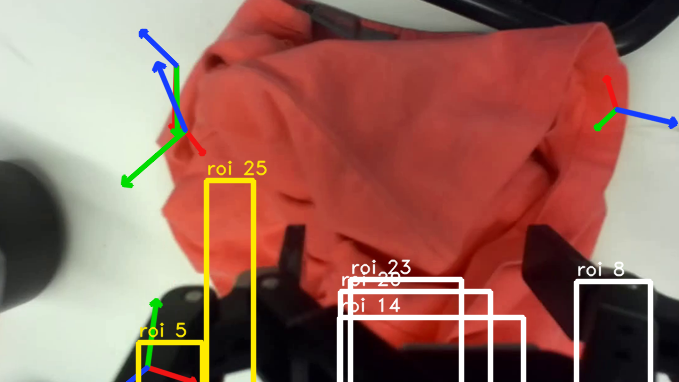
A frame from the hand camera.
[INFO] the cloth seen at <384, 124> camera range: 0.225 m
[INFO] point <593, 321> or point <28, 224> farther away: point <28, 224>
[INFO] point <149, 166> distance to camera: 0.318 m
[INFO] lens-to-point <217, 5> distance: 0.293 m
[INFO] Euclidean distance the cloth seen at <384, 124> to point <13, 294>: 0.267 m
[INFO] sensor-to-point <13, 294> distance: 0.294 m
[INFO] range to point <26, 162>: 0.335 m
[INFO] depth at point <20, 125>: 0.332 m
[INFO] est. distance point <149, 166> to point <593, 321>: 0.294 m
